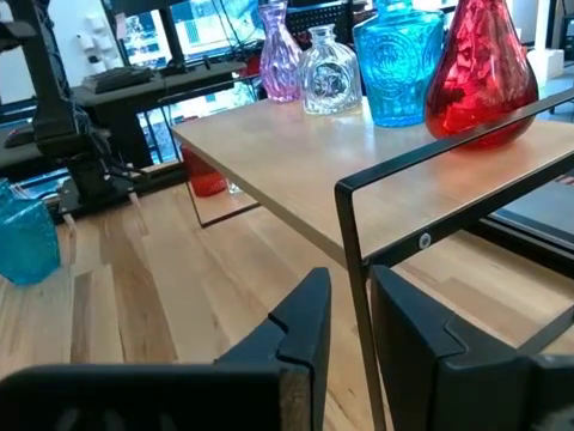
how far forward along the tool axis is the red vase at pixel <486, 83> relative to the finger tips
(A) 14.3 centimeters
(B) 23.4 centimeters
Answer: (A)
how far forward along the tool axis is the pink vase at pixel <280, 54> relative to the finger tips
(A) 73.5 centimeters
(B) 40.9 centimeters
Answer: (B)
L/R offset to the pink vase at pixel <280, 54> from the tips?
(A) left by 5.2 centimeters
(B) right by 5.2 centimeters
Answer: (A)
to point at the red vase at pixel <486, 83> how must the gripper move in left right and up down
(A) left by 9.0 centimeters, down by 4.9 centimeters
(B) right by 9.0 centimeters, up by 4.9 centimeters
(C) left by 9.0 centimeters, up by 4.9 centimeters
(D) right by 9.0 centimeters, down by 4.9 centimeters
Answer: (B)
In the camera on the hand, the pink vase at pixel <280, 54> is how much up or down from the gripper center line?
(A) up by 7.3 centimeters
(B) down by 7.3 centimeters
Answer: (A)
